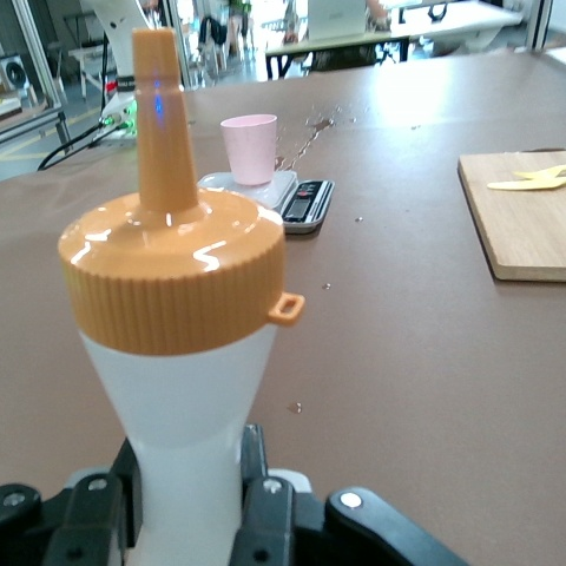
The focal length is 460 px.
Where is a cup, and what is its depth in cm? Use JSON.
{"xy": [248, 135], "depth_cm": 58.9}
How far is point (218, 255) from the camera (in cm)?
9.6
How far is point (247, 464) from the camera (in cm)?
13.1
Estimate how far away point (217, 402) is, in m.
0.114
